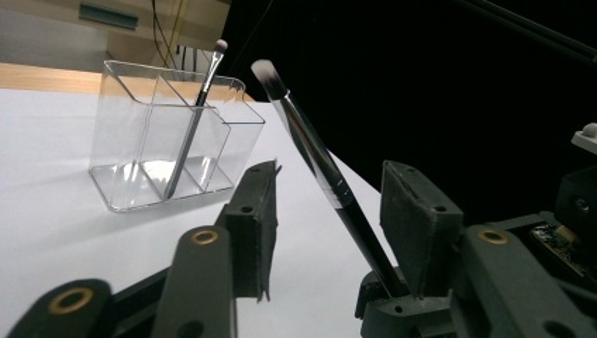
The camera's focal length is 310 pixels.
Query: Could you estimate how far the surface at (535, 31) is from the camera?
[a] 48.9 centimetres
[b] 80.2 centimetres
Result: [b]
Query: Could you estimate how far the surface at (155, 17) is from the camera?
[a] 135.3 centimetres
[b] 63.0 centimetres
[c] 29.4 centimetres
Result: [a]
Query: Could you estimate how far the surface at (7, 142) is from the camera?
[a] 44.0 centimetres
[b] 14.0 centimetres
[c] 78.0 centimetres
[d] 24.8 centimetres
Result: [d]
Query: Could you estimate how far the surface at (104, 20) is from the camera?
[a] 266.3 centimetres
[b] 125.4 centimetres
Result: [b]
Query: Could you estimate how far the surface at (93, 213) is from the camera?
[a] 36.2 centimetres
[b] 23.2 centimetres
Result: [b]
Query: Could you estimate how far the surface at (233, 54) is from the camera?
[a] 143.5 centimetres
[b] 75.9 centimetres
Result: [a]
